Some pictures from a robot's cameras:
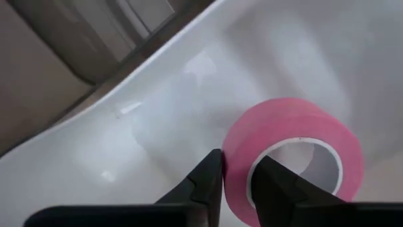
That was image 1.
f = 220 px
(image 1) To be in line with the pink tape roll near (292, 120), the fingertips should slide 2.0 cm right.
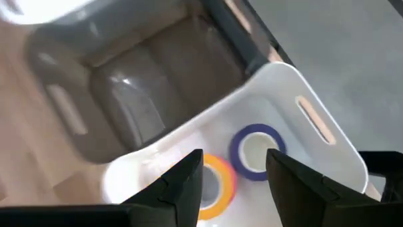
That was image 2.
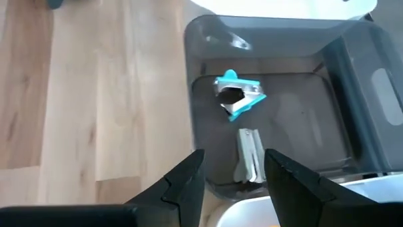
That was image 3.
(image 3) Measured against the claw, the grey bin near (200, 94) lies left.
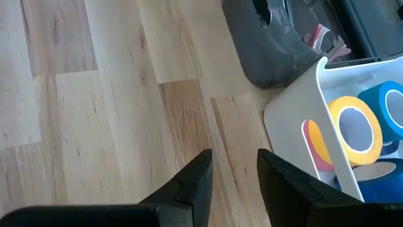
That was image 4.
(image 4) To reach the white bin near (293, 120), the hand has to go right.
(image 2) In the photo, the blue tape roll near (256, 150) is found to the right of the gripper.
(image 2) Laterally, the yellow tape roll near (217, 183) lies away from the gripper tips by 1.0 cm left.
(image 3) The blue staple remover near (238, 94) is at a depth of 22.0 cm.
